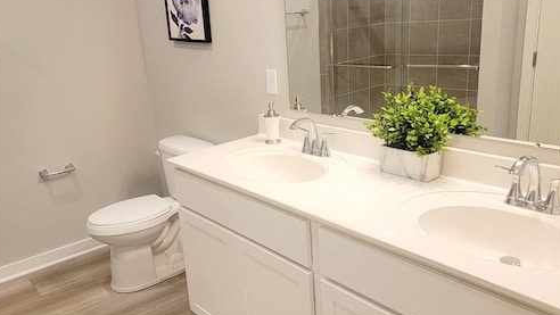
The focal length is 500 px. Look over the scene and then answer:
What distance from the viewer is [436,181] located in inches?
65.5

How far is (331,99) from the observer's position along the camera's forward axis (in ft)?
6.90

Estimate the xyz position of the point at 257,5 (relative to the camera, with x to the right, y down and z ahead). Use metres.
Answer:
(-0.10, -0.70, 2.26)

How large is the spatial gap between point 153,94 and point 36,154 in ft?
2.62

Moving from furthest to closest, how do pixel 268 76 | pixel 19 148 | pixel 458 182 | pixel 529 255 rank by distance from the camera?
pixel 19 148
pixel 268 76
pixel 458 182
pixel 529 255

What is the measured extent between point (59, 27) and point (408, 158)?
2168mm

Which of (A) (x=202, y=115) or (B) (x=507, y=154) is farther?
(A) (x=202, y=115)

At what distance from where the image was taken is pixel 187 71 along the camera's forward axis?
2821 mm

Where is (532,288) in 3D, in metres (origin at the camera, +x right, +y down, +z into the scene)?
(0.51, 0.27, 1.03)

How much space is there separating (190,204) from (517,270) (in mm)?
1300

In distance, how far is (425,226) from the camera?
1.42 m

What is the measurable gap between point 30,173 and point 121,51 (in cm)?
91

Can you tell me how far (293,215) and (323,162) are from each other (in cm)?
45

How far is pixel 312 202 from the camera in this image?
5.01ft

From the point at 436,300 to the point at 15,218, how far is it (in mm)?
2499

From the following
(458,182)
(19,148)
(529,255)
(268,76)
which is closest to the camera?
(529,255)

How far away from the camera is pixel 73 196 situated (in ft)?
9.92

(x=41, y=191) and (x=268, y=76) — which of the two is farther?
(x=41, y=191)

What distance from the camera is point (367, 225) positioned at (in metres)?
1.35

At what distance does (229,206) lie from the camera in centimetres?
182

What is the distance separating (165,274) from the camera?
279 cm

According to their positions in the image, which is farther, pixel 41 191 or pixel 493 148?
pixel 41 191

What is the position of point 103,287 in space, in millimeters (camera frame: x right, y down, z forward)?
(-988, 724, 2743)
